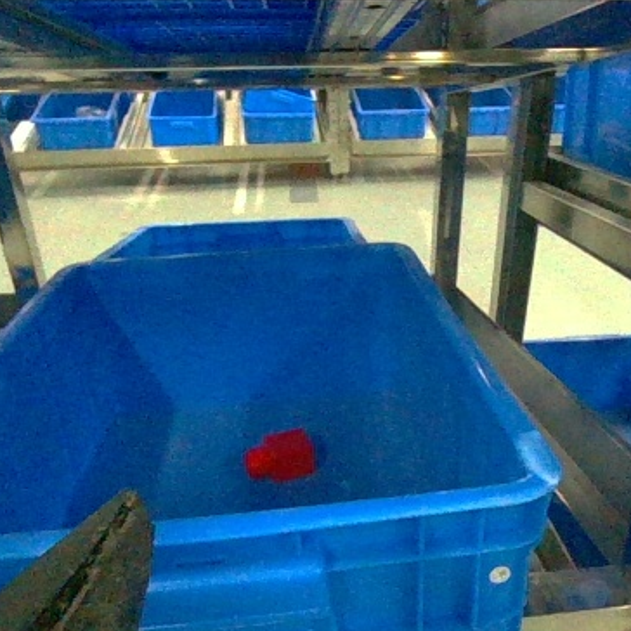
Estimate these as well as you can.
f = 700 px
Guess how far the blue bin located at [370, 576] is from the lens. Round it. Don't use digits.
Thirty centimetres.
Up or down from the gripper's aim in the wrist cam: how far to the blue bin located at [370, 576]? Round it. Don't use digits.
Sixteen centimetres down.
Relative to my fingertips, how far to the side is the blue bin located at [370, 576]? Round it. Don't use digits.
One centimetre left.
